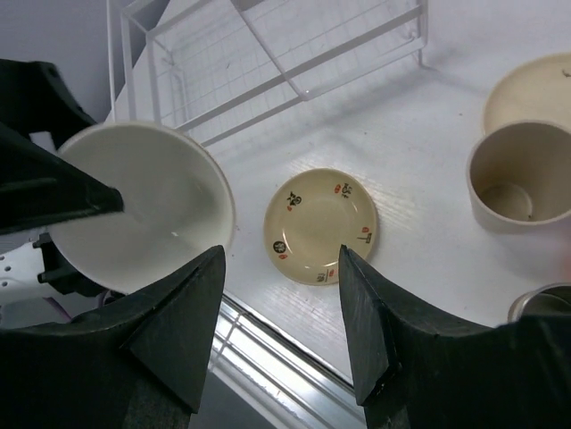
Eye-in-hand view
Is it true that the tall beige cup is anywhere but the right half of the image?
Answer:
no
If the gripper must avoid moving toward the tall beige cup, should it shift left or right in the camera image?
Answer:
left
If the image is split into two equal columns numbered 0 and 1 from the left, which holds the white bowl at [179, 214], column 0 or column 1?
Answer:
column 0
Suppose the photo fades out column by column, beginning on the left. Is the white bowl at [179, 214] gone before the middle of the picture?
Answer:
yes
